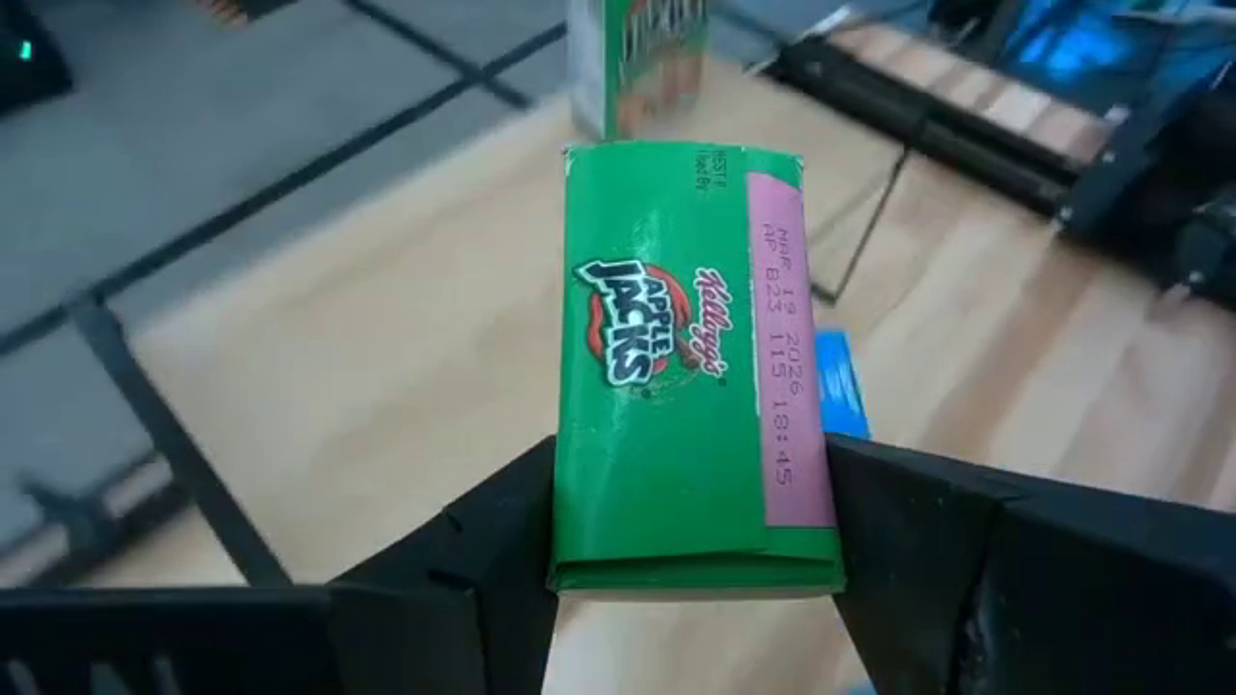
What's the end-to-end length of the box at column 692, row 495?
68 mm
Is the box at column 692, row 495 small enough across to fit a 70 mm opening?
yes
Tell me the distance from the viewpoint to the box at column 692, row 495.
83 mm
